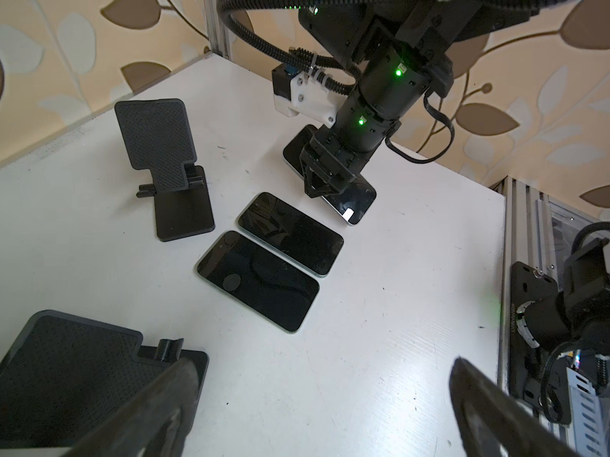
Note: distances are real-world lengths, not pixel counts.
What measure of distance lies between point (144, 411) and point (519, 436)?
0.096 m

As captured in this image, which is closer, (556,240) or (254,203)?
(254,203)

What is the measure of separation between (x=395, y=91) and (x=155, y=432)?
0.244 meters

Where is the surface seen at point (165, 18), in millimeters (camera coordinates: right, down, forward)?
(-268, -381, 518)

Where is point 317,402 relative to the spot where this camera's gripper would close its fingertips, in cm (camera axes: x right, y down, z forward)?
(0.8, 12.4, 18.0)

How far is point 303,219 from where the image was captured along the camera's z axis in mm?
386

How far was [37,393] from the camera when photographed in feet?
0.555

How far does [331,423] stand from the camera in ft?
0.872

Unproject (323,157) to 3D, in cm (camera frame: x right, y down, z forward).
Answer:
(2.3, -7.5, 28.8)

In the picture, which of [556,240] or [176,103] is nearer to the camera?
[176,103]

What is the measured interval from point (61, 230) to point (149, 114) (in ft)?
0.606

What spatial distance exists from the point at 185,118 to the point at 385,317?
33.7 cm

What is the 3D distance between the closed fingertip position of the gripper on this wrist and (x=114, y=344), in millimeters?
187

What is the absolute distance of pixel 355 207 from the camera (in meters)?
0.377

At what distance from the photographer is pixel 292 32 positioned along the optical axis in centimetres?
55.6

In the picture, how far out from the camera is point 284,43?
58.2cm

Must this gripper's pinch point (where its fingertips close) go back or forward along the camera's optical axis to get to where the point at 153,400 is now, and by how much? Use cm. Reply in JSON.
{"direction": "back", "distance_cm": 1.8}

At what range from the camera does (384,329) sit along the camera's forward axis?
0.321 meters

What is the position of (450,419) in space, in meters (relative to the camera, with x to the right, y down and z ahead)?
(0.166, 0.203, 0.277)

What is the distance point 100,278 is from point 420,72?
15.39 inches

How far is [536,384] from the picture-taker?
297mm

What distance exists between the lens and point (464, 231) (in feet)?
1.381

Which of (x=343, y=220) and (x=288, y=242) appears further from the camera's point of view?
(x=343, y=220)

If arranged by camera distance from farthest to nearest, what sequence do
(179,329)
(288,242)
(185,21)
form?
(185,21), (288,242), (179,329)

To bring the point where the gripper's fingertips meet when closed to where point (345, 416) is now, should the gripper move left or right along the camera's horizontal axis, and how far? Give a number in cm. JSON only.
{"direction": "right", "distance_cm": 3.8}

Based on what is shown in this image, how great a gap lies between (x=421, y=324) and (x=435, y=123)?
405mm

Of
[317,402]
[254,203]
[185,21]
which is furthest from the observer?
[185,21]
